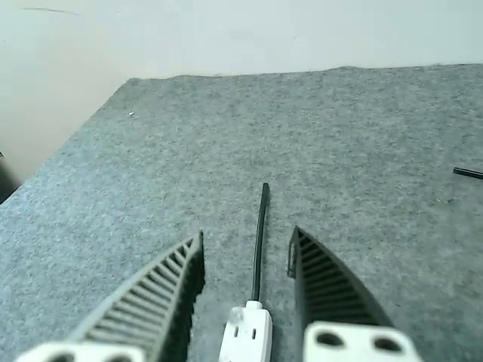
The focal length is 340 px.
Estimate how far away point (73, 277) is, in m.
0.32
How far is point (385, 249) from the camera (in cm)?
26.2
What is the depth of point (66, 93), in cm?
70.8
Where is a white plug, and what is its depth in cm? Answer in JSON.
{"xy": [247, 335], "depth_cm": 22.2}
